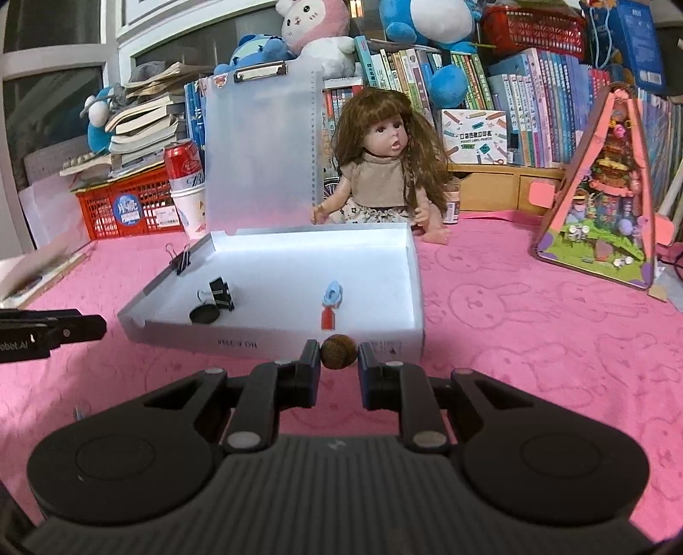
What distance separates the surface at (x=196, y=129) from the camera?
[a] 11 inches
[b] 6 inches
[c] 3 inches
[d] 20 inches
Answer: [d]
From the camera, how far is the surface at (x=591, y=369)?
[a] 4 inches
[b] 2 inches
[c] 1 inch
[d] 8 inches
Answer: [d]
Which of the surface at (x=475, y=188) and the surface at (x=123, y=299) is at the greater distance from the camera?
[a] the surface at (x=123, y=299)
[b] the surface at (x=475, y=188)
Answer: [b]
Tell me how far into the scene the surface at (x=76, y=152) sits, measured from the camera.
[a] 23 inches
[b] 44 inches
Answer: [a]
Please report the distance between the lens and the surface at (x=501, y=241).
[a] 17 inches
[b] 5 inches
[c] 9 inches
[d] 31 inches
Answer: [a]
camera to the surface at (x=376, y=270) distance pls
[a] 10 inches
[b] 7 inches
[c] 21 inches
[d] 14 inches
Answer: [d]
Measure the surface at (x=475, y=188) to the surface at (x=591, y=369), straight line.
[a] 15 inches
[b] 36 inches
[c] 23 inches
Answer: [a]
